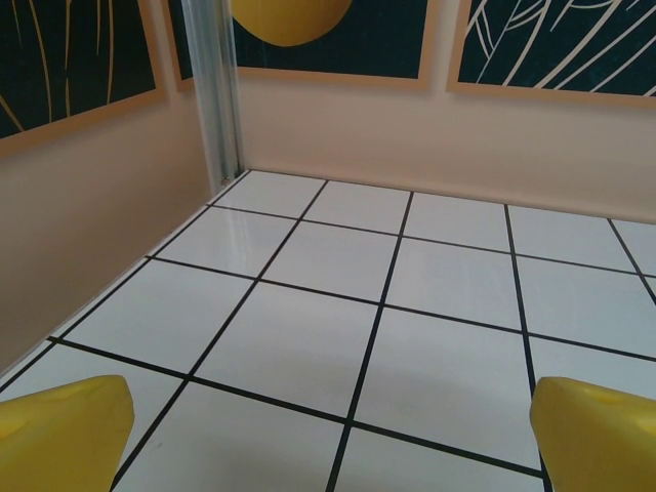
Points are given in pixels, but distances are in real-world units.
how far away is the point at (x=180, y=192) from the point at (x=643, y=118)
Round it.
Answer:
They're about 49 cm apart.
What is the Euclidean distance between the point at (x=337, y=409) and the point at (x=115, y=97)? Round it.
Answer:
The distance is about 33 cm.
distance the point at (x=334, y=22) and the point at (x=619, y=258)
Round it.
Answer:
Roughly 36 cm in a straight line.
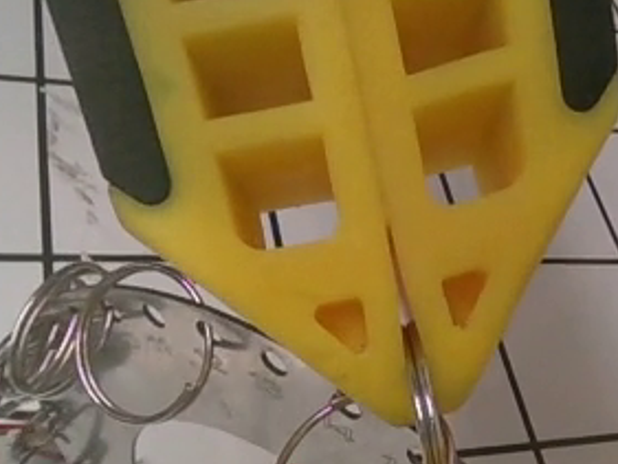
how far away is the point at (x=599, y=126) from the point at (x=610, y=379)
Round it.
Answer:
They're about 36 cm apart.
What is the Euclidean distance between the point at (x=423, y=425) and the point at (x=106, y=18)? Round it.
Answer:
The distance is about 5 cm.
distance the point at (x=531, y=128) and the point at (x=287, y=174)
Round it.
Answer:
Roughly 3 cm in a straight line.
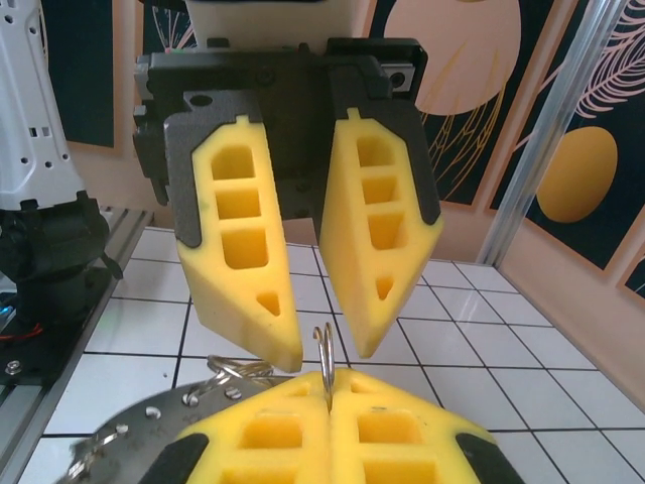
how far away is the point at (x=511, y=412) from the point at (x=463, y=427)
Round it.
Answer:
They're about 49 cm apart.
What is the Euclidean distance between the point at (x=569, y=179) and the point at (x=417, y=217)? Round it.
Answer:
The distance is about 78 cm.
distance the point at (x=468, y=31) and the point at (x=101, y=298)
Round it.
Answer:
Roughly 72 cm in a straight line.
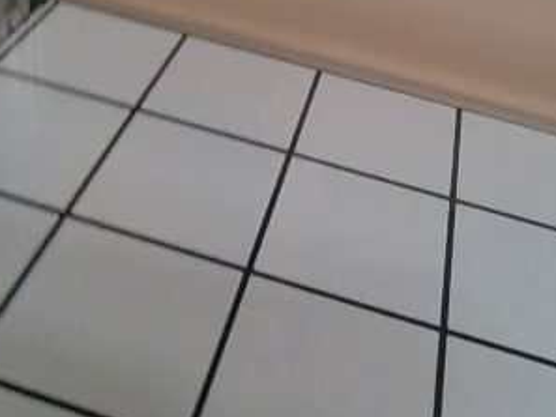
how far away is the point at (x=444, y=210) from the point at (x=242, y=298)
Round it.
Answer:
They're about 14 cm apart.
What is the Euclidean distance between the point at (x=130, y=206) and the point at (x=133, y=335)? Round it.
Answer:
The distance is about 8 cm.
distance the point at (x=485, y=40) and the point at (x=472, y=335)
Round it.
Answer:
Roughly 25 cm in a straight line.
